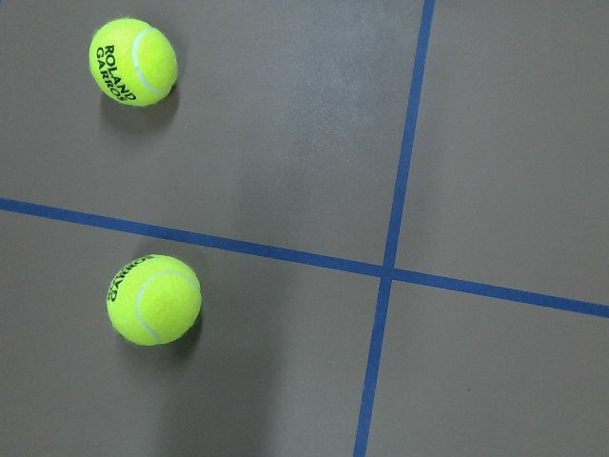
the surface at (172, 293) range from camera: 31.6cm
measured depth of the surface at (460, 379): 36.8cm
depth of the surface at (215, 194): 38.7cm
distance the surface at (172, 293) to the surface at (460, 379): 24.5cm
